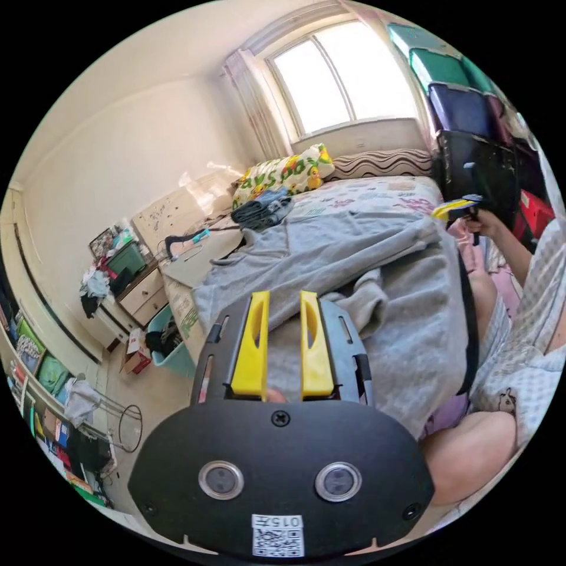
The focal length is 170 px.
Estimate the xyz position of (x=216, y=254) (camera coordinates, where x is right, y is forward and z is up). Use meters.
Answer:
(-0.377, 0.859, 0.186)

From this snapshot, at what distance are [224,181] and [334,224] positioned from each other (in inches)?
99.70

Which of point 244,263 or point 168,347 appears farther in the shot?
point 168,347

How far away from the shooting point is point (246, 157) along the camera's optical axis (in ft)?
7.867

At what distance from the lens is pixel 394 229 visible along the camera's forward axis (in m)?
0.365

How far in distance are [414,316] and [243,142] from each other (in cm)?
349.0

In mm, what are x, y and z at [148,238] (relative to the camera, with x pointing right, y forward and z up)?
(-1818, 1703, 662)

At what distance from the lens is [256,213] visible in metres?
0.843

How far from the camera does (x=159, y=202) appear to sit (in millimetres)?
1723

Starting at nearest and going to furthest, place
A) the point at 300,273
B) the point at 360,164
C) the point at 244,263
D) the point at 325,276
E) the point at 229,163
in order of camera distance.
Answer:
the point at 325,276 < the point at 300,273 < the point at 244,263 < the point at 360,164 < the point at 229,163

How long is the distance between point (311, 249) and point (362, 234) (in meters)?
0.169

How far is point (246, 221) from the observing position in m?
0.918

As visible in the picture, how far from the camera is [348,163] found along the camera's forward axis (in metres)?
1.376

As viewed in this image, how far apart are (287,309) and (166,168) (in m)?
2.821

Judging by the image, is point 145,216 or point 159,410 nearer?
point 159,410

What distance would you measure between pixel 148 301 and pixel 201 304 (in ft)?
5.339

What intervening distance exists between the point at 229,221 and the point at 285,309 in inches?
63.20

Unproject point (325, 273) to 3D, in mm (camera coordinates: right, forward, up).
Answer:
(77, 305, 27)

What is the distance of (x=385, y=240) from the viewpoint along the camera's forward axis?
12.80 inches

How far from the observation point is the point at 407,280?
0.267m

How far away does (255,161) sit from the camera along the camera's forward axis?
245.0 centimetres

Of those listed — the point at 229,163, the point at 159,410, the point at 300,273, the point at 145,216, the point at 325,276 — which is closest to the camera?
the point at 325,276

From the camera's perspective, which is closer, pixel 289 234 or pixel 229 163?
pixel 289 234
